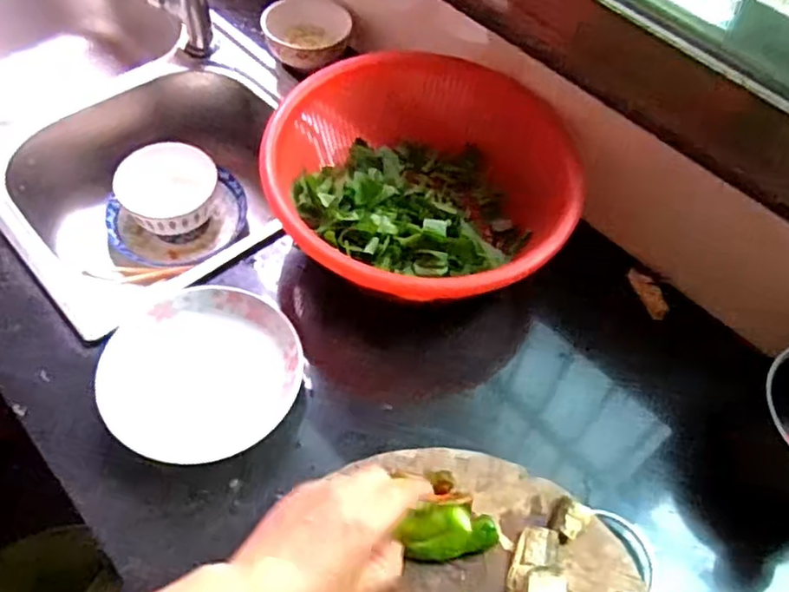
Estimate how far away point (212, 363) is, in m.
0.578
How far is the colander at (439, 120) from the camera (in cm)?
68.6
